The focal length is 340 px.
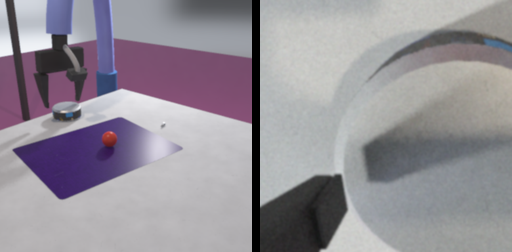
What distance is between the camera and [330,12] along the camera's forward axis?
13.2cm

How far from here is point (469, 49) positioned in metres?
0.095

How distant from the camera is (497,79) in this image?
0.307 feet

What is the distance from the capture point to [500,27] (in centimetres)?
12.0

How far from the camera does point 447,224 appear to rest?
0.117 metres
